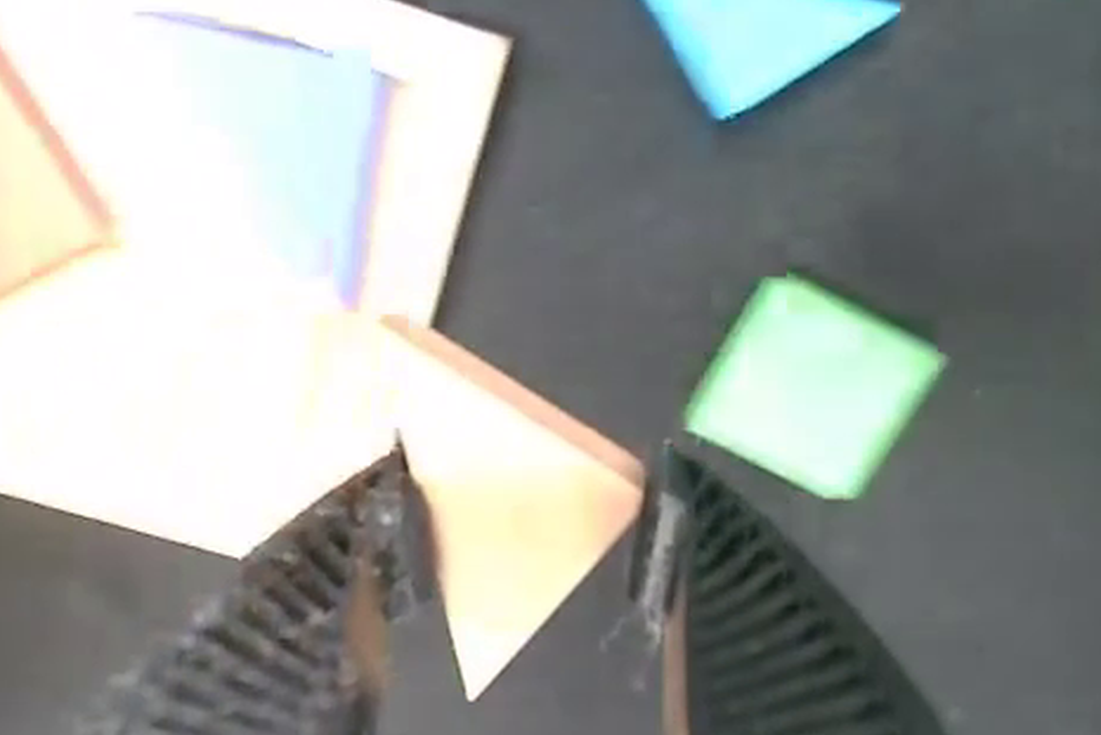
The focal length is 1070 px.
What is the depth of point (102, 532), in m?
0.234
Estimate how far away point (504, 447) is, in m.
0.123
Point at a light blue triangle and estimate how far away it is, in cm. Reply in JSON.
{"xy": [754, 20], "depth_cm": 19.1}
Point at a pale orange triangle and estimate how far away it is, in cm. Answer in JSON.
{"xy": [502, 506], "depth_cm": 12.5}
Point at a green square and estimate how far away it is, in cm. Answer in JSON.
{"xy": [816, 386], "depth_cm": 21.1}
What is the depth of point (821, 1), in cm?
19.0
